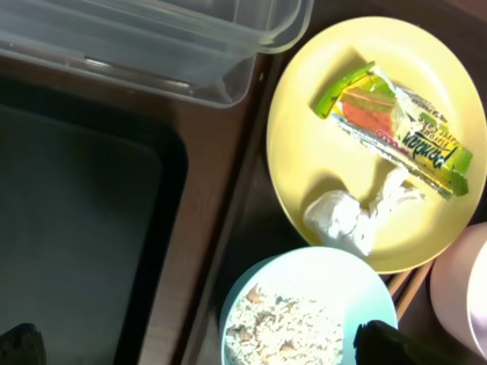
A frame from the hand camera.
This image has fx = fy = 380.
Question: In the wrist view, how should the gripper be shifted to sit in line with the wrapper located at (392, 121)?
Answer: right: 6 inches, then up: 0 inches

Question: Is the gripper lined up with the yellow plate located at (322, 162) to within 2 inches?
Answer: no

Question: Report the distance the bowl located at (327, 271) lies ahead of the fingertips along the gripper's heading.
Answer: 5 inches

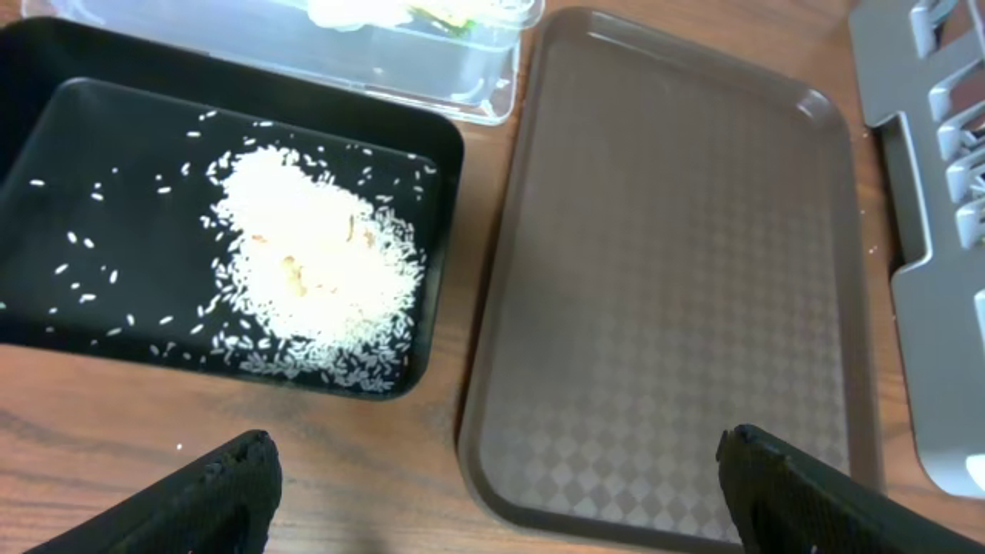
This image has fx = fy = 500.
Question: In the wrist view, how should the gripper be shifted to sit in line with the black tray located at (108, 94)?
Answer: left: 10 inches, then up: 2 inches

Question: Report the distance the black tray located at (108, 94) lies ahead of the fingertips along the gripper's heading.
Answer: 11 inches

